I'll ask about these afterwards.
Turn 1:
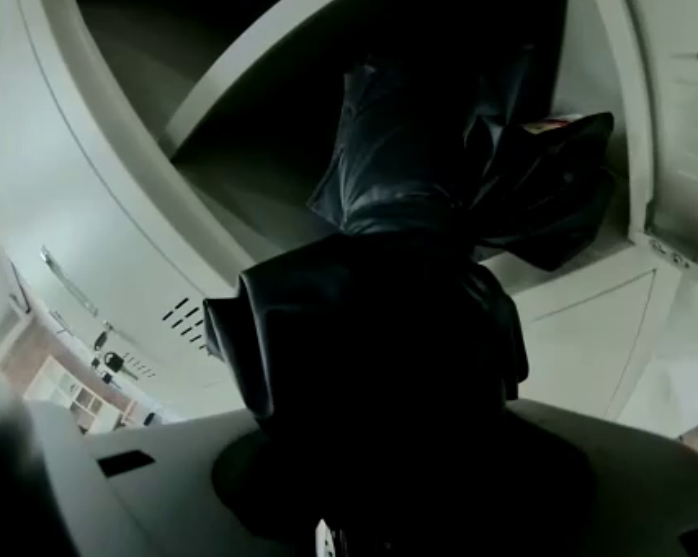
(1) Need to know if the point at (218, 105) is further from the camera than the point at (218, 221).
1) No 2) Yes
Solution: 1
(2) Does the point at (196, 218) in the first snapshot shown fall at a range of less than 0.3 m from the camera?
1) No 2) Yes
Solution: 2
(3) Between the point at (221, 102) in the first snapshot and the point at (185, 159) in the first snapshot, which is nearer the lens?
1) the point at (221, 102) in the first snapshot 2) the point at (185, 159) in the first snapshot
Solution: 1
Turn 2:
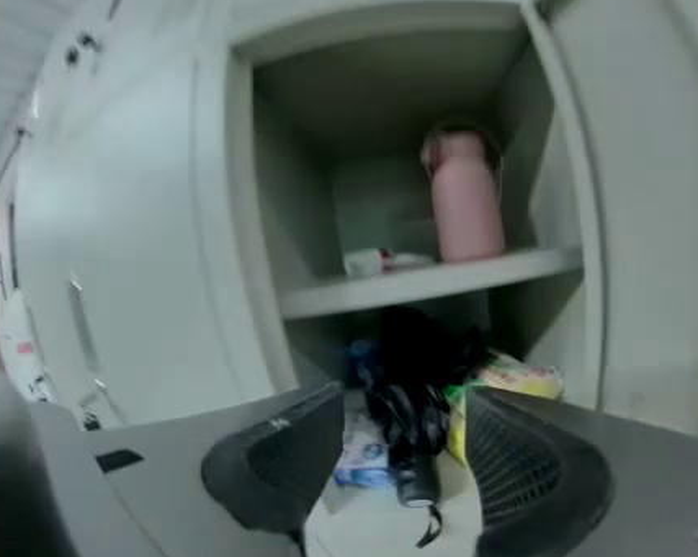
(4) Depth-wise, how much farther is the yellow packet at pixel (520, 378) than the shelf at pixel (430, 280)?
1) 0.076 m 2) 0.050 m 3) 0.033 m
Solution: 1
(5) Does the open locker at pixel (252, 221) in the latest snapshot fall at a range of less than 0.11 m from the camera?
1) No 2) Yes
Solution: 1
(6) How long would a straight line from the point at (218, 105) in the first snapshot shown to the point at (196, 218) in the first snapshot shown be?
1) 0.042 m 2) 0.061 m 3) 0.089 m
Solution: 3
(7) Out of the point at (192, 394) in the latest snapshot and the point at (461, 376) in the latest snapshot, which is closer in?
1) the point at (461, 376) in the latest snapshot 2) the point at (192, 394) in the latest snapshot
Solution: 2
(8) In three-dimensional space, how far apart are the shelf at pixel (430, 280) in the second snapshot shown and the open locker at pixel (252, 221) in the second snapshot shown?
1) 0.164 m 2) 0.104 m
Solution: 1
